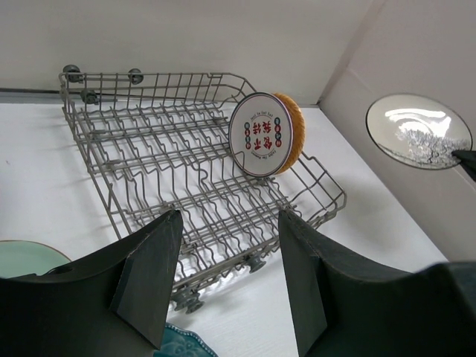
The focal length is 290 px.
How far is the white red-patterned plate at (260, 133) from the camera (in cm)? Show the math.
Actual size: about 17.5 cm
Edge pixels: (260, 93), (260, 176)
Size in pixels = 176 - 93 = 83 px
Depth = focal length * actual size / size in pixels = 290 * 17.5 / 83 = 61.1 cm
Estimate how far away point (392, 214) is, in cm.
77.0
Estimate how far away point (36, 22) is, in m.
0.506
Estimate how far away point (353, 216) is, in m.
0.701
